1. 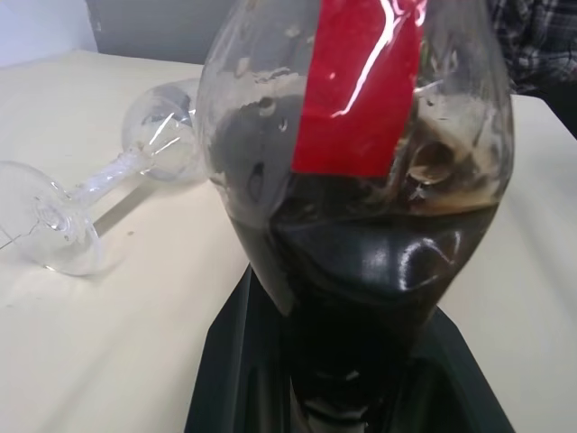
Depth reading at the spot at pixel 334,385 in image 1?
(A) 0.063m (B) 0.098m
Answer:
(A)
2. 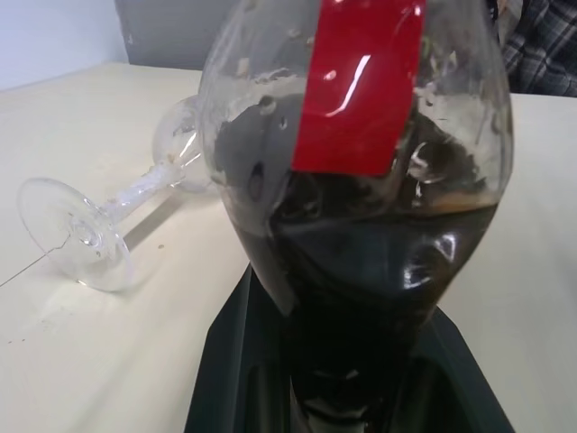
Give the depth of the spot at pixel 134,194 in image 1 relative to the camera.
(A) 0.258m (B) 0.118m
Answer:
(A)
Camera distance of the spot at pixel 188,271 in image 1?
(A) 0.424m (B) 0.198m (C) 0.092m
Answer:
(B)
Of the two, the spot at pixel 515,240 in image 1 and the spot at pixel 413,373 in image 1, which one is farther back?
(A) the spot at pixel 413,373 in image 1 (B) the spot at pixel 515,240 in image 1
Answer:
(B)
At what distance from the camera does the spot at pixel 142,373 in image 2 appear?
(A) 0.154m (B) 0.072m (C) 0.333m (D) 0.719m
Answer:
(A)
